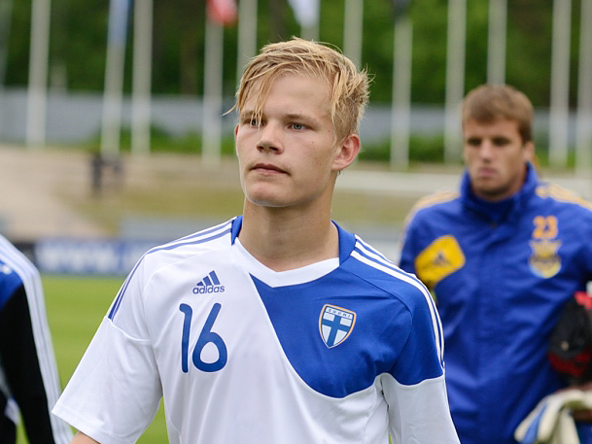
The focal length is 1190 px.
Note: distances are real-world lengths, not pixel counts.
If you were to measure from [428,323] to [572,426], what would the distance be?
1805 millimetres

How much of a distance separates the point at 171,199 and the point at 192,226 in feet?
30.3

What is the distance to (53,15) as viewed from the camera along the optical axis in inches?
2222

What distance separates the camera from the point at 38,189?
129 feet

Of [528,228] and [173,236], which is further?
[173,236]

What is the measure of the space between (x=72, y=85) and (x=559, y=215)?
172ft

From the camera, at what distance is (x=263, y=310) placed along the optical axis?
2784 mm

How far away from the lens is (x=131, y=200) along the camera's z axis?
38430 millimetres

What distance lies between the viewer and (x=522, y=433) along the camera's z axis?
14.6 feet

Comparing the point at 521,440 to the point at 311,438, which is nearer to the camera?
the point at 311,438

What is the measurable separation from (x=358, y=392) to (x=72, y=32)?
182 ft

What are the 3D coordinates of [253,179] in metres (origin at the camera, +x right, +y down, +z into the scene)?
(-0.10, -0.10, 2.71)

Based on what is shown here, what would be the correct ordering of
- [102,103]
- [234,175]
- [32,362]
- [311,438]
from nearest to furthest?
[311,438], [32,362], [234,175], [102,103]

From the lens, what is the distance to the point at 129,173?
40409 millimetres

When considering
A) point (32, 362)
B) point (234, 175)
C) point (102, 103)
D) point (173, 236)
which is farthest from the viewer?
point (102, 103)

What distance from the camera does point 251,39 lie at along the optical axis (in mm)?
45135

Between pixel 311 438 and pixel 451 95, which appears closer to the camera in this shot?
pixel 311 438

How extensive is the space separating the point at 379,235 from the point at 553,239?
78.5ft

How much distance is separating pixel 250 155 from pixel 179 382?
0.55 m

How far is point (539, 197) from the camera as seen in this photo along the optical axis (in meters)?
4.79

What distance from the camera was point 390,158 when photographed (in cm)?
4692

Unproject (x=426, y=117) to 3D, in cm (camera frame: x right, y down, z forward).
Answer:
(541, -436, 4934)

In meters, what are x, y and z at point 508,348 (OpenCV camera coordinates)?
(0.82, 0.49, 4.59)
